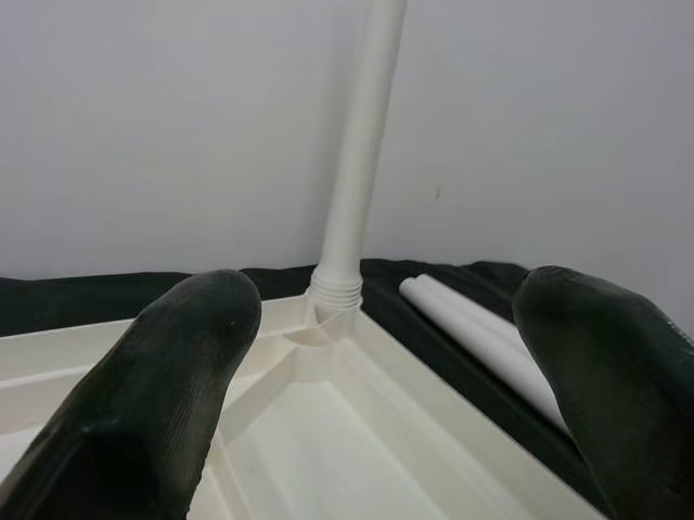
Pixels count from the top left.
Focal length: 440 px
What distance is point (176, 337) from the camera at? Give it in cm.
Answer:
6.9
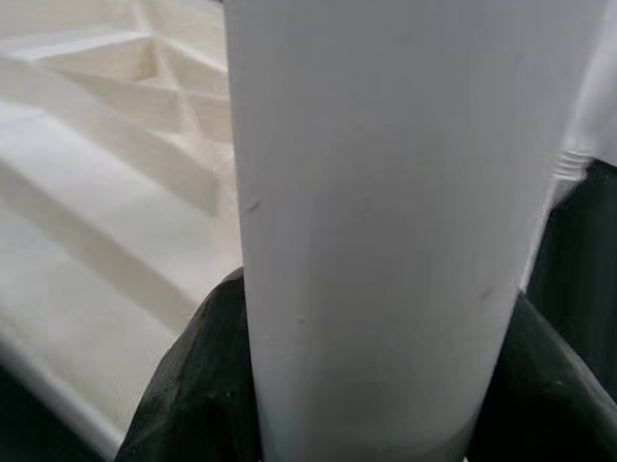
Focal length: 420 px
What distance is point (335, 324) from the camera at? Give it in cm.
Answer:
5.2
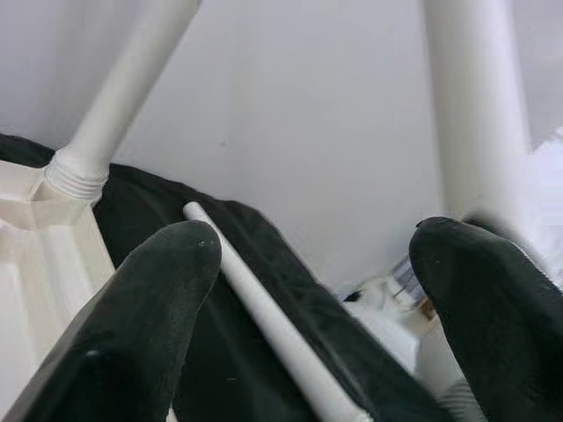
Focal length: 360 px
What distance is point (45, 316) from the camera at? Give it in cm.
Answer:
24.4
